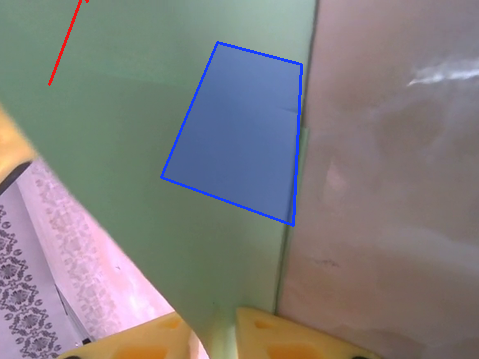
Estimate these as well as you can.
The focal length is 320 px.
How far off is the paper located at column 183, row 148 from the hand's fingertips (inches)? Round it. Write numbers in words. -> Two inches
